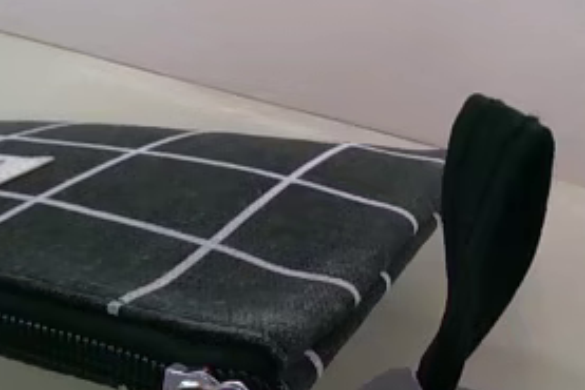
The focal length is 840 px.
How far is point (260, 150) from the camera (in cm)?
17.8
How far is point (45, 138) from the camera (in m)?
0.19
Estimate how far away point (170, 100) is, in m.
0.27
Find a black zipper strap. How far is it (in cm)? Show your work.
Pixel: (486, 237)
Edges: (469, 357), (508, 107)
Size in the image = sqrt((508 - 469)^2 + (357 - 107)^2) = 253 px
Actual size: about 2.6 cm
Depth = focal length * actual size / size in the image = 840 * 2.6 / 253 = 8.6 cm
